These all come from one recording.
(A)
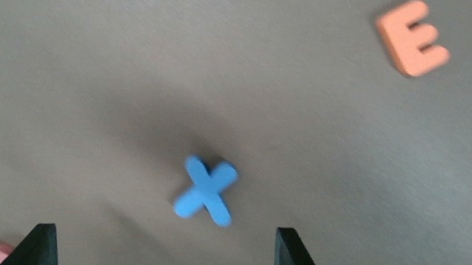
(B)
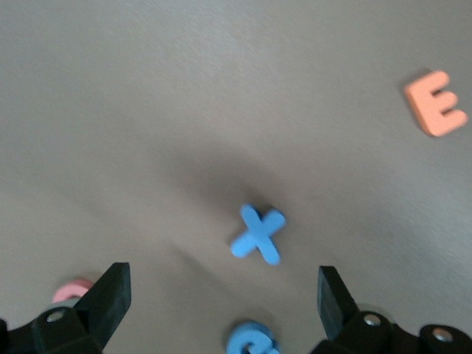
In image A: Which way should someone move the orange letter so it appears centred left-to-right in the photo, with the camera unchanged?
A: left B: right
A
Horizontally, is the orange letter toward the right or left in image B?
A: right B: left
A
